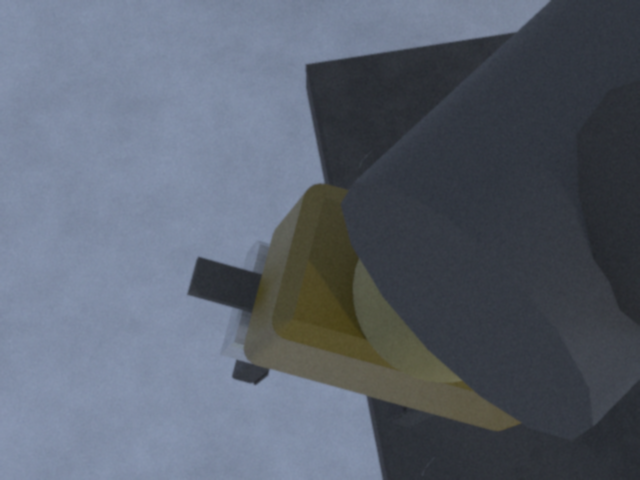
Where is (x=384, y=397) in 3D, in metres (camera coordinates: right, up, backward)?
(0.017, -0.041, -0.579)

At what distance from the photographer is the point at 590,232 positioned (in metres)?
0.37

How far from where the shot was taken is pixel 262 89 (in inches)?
82.31

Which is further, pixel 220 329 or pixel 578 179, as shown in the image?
pixel 220 329

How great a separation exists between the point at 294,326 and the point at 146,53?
1.60m

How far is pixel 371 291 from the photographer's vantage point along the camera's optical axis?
0.51 metres

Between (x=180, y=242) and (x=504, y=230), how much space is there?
5.442 ft

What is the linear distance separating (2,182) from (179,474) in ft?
1.09

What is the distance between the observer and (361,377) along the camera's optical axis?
0.56 metres

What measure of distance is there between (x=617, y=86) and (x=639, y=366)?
50 millimetres

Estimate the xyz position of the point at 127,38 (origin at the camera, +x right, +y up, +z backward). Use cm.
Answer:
(-18.4, 19.2, -211.4)

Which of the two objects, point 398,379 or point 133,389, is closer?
point 398,379

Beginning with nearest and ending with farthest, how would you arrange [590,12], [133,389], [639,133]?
[639,133] < [590,12] < [133,389]

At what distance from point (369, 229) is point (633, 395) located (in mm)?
683

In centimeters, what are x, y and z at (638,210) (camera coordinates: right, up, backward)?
(5.2, 0.5, -36.4)

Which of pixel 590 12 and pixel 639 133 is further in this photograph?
pixel 590 12

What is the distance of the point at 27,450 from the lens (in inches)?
76.34

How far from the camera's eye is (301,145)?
2.07 m

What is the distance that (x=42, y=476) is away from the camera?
1929 millimetres

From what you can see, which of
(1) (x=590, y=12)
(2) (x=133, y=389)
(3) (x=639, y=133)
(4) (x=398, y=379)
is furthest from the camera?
(2) (x=133, y=389)

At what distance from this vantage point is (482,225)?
14.69 inches

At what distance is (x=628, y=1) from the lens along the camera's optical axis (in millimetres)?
395

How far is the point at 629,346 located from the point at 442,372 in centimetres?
13.0
